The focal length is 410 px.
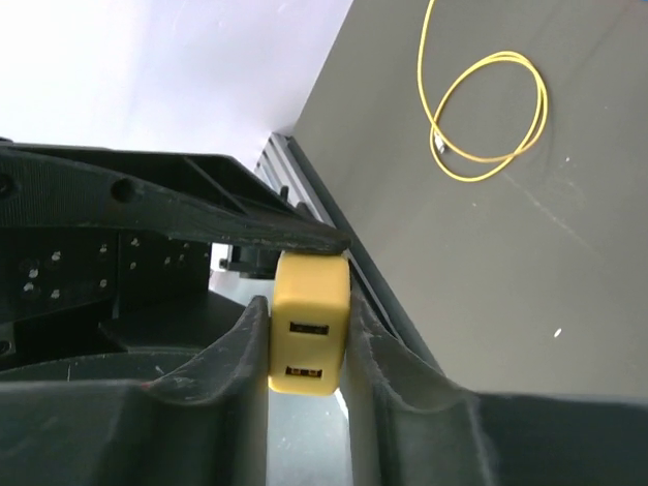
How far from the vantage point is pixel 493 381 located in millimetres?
368

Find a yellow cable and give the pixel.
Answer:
(543, 99)

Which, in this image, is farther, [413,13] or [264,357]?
[413,13]

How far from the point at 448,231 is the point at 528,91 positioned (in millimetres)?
151

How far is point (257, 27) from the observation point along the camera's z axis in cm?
66.8

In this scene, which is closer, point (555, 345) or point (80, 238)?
point (80, 238)

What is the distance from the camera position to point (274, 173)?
0.775m

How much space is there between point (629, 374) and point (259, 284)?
1.919 ft

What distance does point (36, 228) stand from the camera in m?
0.136

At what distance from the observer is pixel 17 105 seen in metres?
0.624

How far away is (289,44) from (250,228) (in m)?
0.655

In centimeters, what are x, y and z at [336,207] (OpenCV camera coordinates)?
(1.8, -5.3, 60.7)

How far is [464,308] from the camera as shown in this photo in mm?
403

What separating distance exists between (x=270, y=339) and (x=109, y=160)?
0.094 metres

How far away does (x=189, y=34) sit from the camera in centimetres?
64.1

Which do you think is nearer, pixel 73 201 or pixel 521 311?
pixel 73 201

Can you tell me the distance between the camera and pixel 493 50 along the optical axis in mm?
407

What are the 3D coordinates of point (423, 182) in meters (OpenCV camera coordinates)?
(0.114, -0.069, 0.466)
